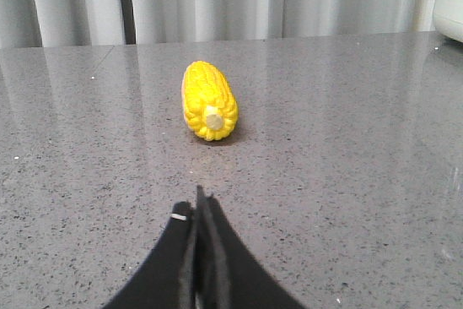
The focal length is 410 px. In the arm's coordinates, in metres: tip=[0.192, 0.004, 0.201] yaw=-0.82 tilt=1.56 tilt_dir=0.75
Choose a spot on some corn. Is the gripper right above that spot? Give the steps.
Corn: pixel (209, 100)
Where the gripper would land: below the picture
Offset right in the picture ≈ 0.007 m
Offset up in the picture ≈ 0.244 m
Picture right, in the arm's axes = (cos(yaw), sin(yaw)) = (cos(-0.82), sin(-0.82)) = (0.682, -0.731)
Picture up, in the arm's axes = (-sin(yaw), cos(yaw)) = (0.731, 0.682)
Move = offset right * picture right + offset up * picture up = 0.007 * (0.682, -0.731) + 0.244 * (0.731, 0.682) = (0.183, 0.161) m
Goal = tip + move = (0.192, 0.004) + (0.183, 0.161) = (0.375, 0.165) m
Length of the move = sqrt(0.183^2 + 0.161^2) = 0.244 m
Lined up (within 0.02 m)? 0.244 >= 0.02, so no
